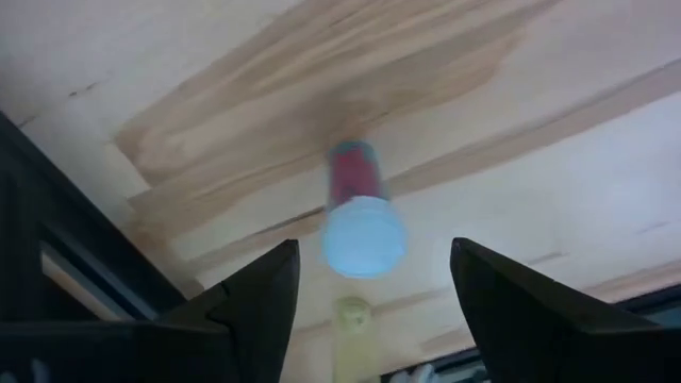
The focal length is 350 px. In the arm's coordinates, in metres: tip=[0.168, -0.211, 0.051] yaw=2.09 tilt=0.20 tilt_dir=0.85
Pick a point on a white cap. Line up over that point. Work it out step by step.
White cap: pixel (364, 238)
Spot straight below the gripper: (375, 252)
Offset right in the picture ~ -0.003 m
Offset up in the picture ~ 0.004 m
Picture right, in the arm's axes = (cos(yaw), sin(yaw)) = (cos(2.09), sin(2.09)) = (-0.496, 0.868)
Picture up, in the arm's axes = (-sin(yaw), cos(yaw)) = (-0.868, -0.496)
Move = offset right * picture right + offset up * picture up = -0.003 * (-0.496, 0.868) + 0.004 * (-0.868, -0.496) = (-0.002, -0.005) m
Target = tip + move = (0.168, -0.211) + (-0.002, -0.005) = (0.166, -0.216) m
Distance to move = sqrt((-0.002)**2 + (-0.005)**2) = 0.005 m
Lined up already (within 0.02 m)? 0.005 < 0.02, so yes
